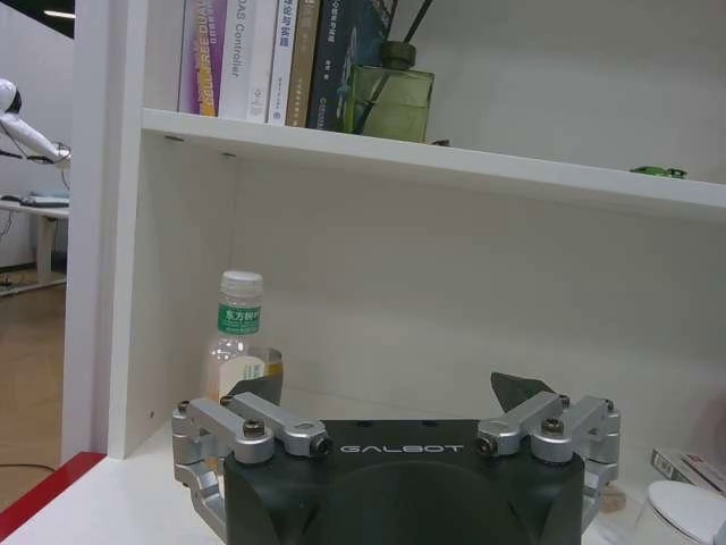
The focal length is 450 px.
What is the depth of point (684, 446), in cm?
63.3
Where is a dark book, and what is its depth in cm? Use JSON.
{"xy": [354, 28], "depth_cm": 45.2}
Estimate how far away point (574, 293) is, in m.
0.617
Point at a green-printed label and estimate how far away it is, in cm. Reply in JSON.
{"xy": [235, 320], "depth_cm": 43.5}
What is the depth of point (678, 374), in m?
0.620
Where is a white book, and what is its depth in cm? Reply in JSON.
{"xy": [280, 95], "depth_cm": 43.1}
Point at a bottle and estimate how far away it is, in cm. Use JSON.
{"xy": [389, 97], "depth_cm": 48.1}
